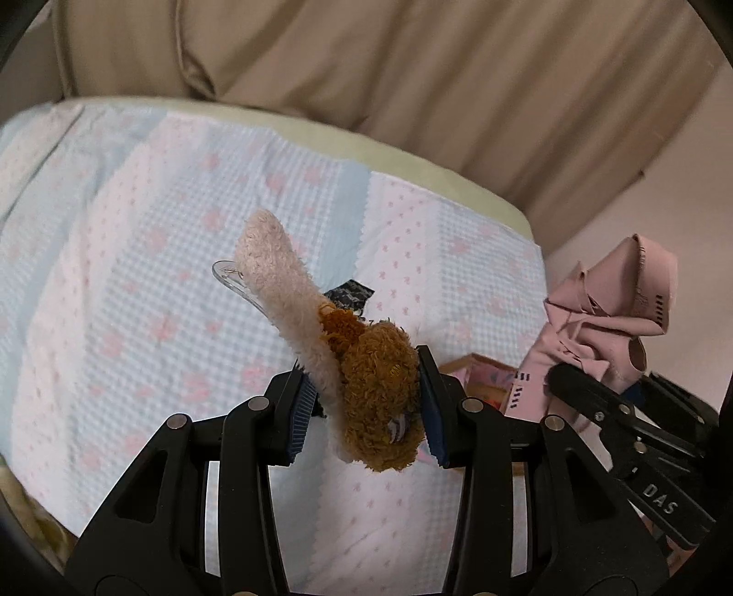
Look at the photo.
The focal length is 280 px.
Input: how much behind the plush toy at (366, 390) is the bed at (137, 206)
Answer in inches. Number only.
Output: 10.5
Input: how much behind the spot at pixel (435, 392) is the spot at pixel (206, 301)
Answer in inches. Number only.
Output: 10.4
Input: how much behind the spot at pixel (402, 354) is the spot at pixel (454, 141)
Answer in inches. Number only.
Output: 20.8
Input: Checking: how far is the spot at pixel (585, 179) from my camera right now, in inches? Number only.
Output: 22.8
